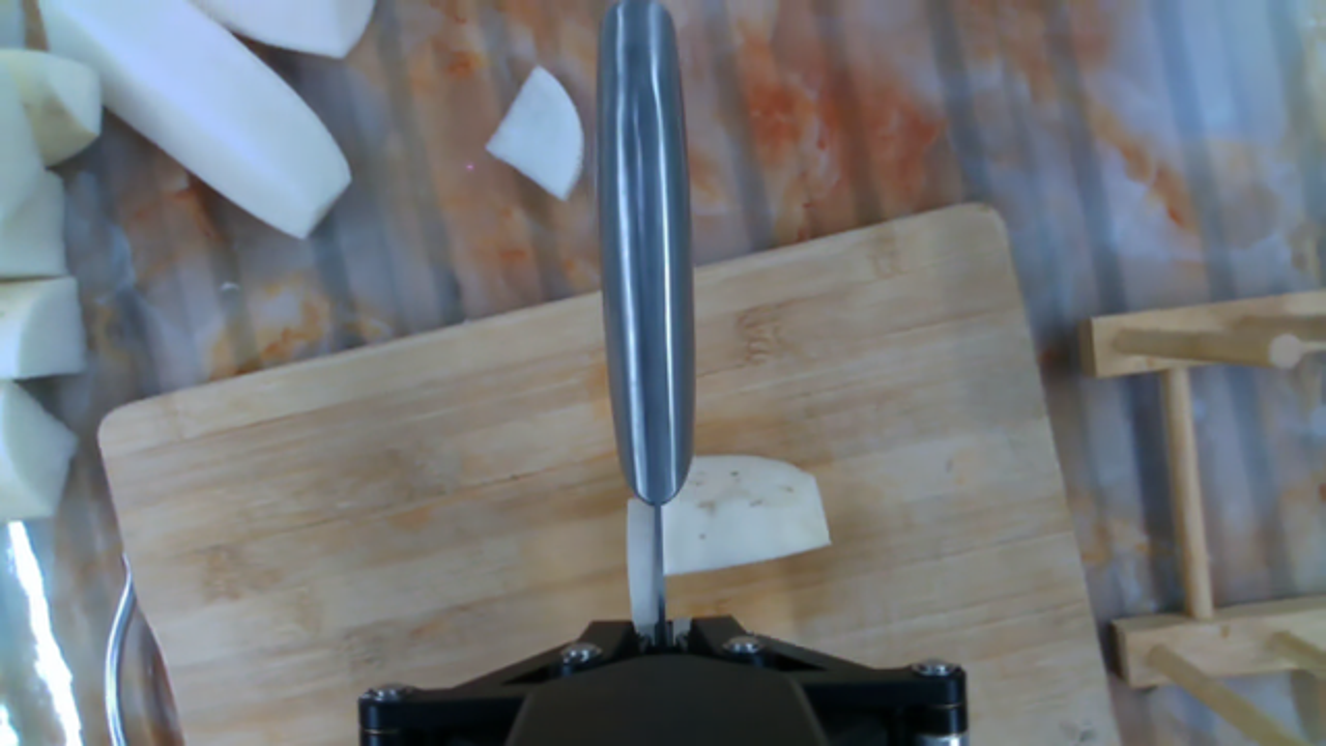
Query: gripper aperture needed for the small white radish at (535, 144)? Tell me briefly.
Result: The physical width of the small white radish at (535, 144) comes out to 3.1cm.
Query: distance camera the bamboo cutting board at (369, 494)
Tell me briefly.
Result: In this image, the depth of the bamboo cutting board at (369, 494) is roughly 33.9cm.
